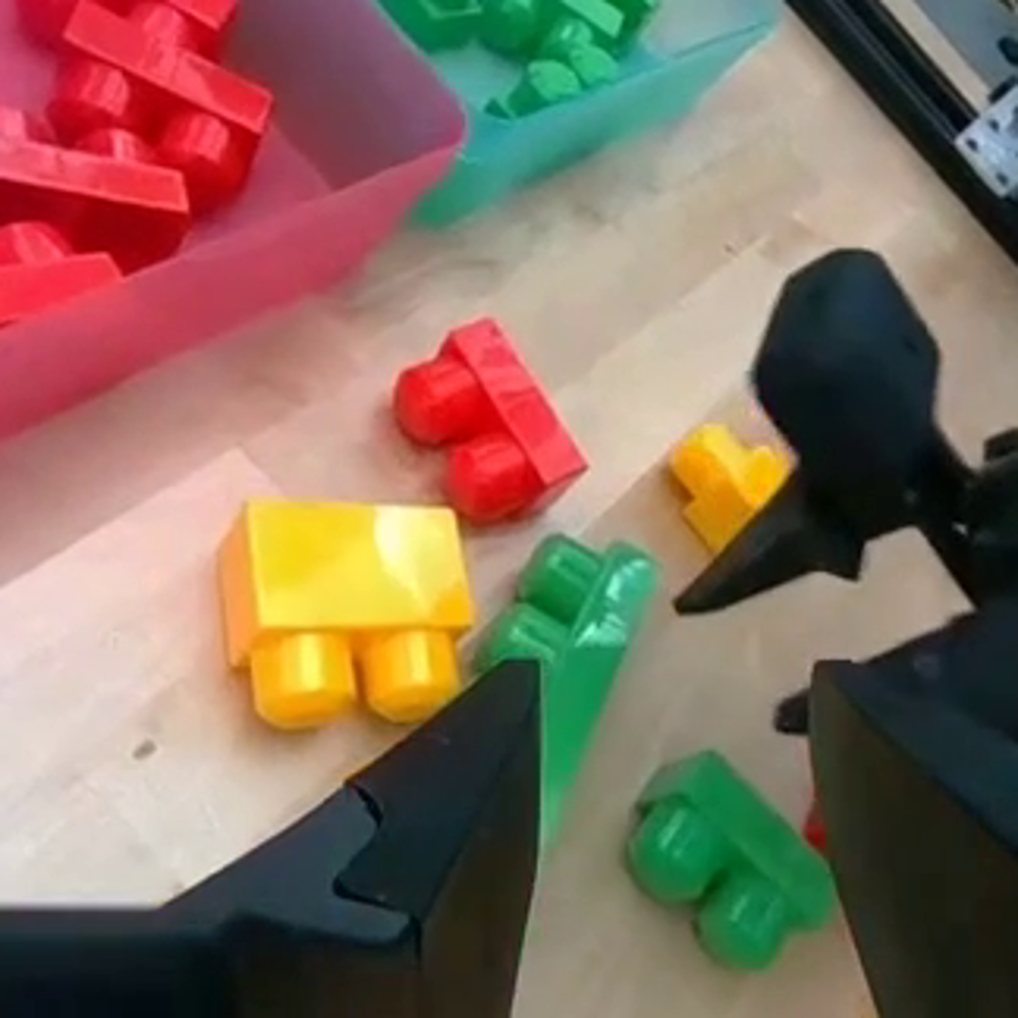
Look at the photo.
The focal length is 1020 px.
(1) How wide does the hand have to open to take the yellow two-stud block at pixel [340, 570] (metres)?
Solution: 0.070
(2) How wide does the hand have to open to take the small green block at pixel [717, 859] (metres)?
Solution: 0.041
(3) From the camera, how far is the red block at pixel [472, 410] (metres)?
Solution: 0.348
